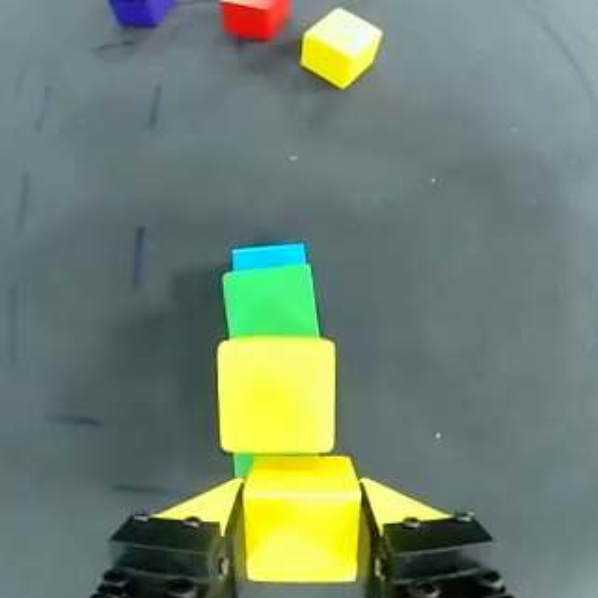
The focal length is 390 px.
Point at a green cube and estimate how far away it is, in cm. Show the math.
Location: (269, 300)
Edges: (227, 308), (314, 299)
Span in pixels = √((314 - 227)² + (308 - 299)²) = 87 px
Real span ≈ 2.9 cm
Depth = focal length × real span / span in pixels = 390 × 2.9 / 87 = 13.0 cm
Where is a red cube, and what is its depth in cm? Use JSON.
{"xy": [256, 2], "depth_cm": 15.5}
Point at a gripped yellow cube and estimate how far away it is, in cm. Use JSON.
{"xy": [302, 500], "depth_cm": 9.3}
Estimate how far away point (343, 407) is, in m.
0.193
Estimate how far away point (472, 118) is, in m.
0.192
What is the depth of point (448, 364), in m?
0.194
